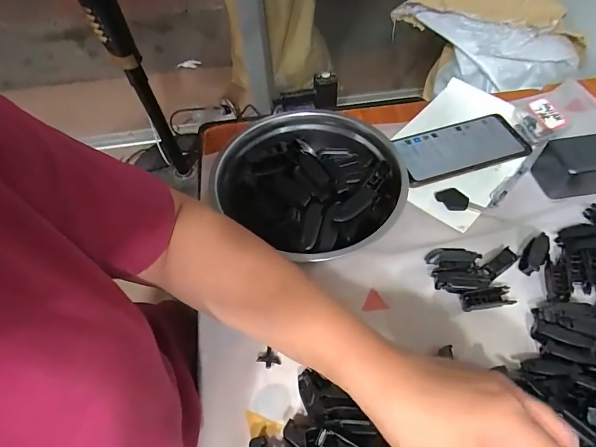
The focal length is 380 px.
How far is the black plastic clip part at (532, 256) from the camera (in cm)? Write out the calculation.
Edges: (548, 236), (521, 271)
Physical size parallel to the image plane ≈ 4.7 cm
Size in the image = √((548 − 521)² + (271 − 236)²) = 44 px
Distance = focal length × physical size / size in the image = 380 × 4.7 / 44 = 40.6 cm
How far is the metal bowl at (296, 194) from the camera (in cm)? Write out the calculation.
Edges: (209, 185), (408, 185)
Physical size parallel to the image plane ≈ 22.4 cm
Size in the image = 408 − 209 = 199 px
Distance = focal length × physical size / size in the image = 380 × 22.4 / 199 = 42.8 cm
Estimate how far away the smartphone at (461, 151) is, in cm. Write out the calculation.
Edges: (404, 163), (516, 132)
Physical size parallel to the image plane ≈ 14.9 cm
Size in the image = √((516 − 404)² + (163 − 132)²) = 116 px
Distance = focal length × physical size / size in the image = 380 × 14.9 / 116 = 48.8 cm
